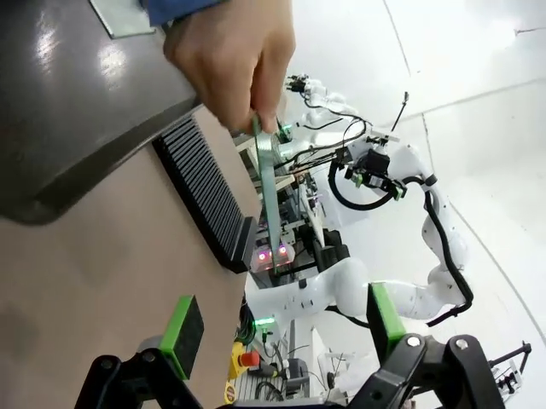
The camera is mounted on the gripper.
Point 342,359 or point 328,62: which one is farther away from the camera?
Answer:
point 328,62
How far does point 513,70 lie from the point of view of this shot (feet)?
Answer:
11.0 feet
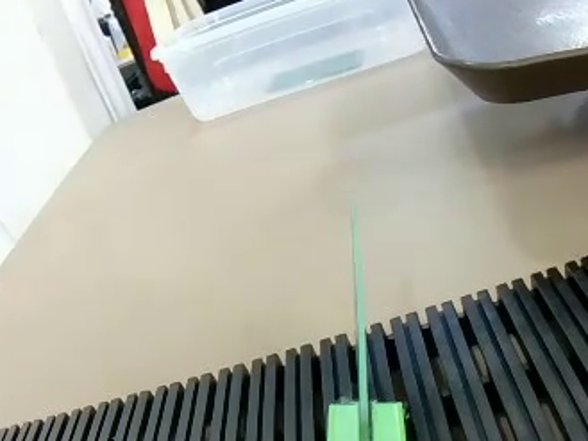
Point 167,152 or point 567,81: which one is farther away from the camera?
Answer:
point 167,152
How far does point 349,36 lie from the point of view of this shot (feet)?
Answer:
2.3 feet
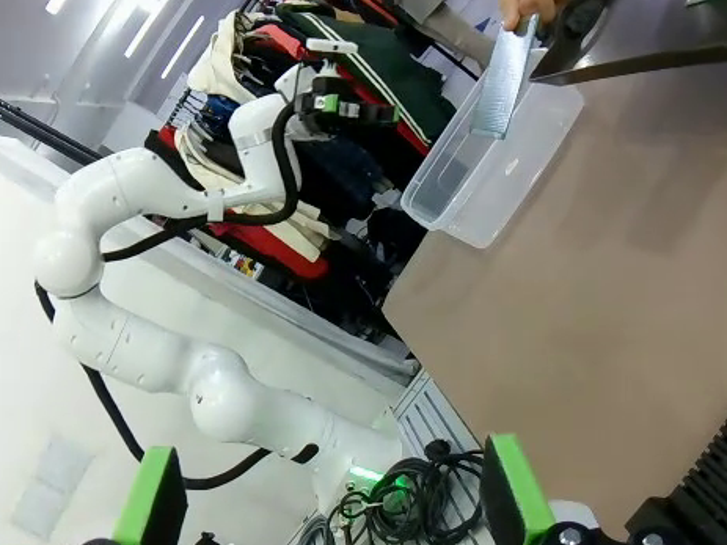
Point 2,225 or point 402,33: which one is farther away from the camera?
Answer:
point 402,33
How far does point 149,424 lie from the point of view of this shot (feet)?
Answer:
6.5 feet
